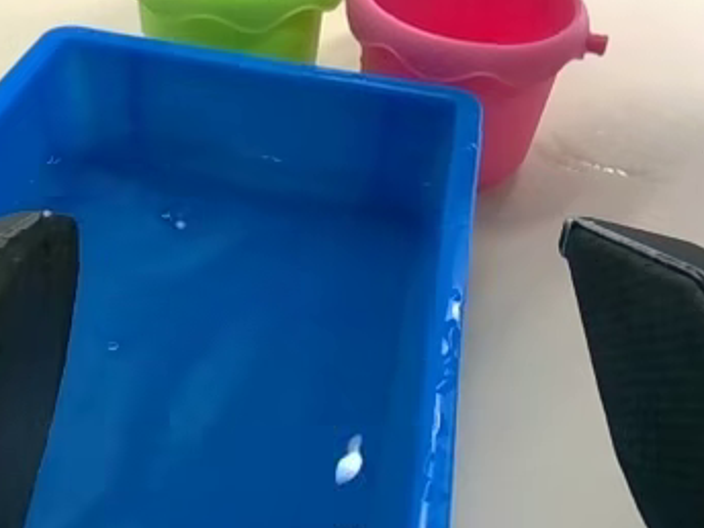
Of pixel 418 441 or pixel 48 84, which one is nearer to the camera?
pixel 418 441

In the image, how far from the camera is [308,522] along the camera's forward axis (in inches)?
9.91

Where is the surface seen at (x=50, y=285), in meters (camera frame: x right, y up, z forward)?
(-0.032, -0.002, 0.085)

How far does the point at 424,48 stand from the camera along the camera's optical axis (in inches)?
13.54

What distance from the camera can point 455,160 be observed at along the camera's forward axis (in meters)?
0.30

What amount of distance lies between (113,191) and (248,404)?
0.447 ft

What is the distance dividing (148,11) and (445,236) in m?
0.20

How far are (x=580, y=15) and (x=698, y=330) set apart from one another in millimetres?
313

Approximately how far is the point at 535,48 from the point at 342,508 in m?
0.21

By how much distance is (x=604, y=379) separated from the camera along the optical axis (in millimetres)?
95

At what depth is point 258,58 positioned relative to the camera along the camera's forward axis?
337mm

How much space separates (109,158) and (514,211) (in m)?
0.19

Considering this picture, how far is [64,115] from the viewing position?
1.139ft

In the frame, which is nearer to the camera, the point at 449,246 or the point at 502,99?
the point at 449,246

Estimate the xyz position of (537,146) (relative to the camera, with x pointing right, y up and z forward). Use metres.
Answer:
(0.099, 0.063, 0.434)

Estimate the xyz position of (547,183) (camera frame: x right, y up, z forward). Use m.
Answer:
(0.098, 0.041, 0.411)

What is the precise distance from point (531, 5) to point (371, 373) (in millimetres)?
215

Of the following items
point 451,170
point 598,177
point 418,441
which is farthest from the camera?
point 598,177

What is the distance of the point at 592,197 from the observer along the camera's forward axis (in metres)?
0.41

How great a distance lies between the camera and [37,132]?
0.33m

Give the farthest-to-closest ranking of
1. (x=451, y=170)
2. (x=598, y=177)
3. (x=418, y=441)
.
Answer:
(x=598, y=177) → (x=451, y=170) → (x=418, y=441)

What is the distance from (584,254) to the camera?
0.10m
